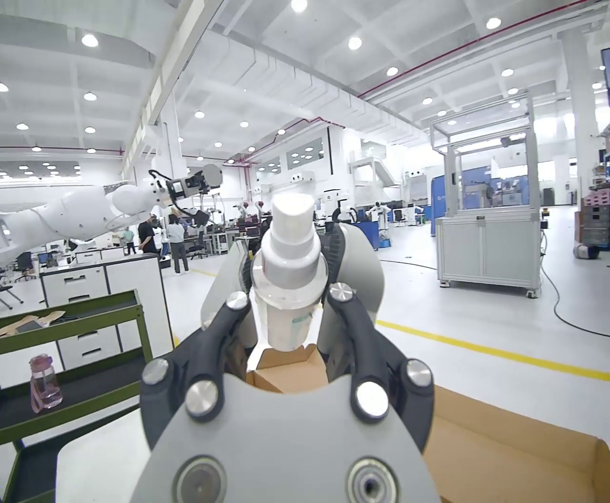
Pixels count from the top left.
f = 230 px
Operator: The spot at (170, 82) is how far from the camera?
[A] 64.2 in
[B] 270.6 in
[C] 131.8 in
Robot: C
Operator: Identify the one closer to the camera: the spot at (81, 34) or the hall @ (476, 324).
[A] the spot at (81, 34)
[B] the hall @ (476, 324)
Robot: B
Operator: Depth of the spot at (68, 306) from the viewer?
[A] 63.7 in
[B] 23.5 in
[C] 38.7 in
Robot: C
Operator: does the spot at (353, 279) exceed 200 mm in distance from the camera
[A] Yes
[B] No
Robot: B
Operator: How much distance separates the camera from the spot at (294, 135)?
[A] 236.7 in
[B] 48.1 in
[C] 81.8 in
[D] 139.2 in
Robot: A
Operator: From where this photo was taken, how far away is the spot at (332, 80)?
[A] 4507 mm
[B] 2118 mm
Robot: A
